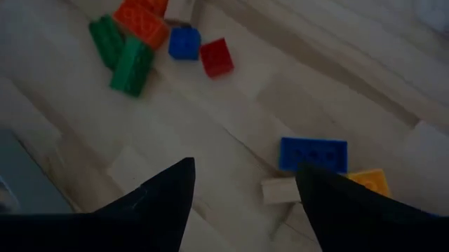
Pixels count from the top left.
**Question:** Someone wants to drag the green brick at column 133, row 67 to the small red cube brick at column 214, row 52. Do they drag it right or left in the picture?
**Answer:** Right

**Question:** The blue brick at column 323, row 153: which way does the green brick at column 133, row 67 have to move to get there, right or left?
**Answer:** Right

**Question:** On screen, relative to the blue brick at column 323, row 153, is the small red cube brick at column 214, row 52 up or down?
**Answer:** Up

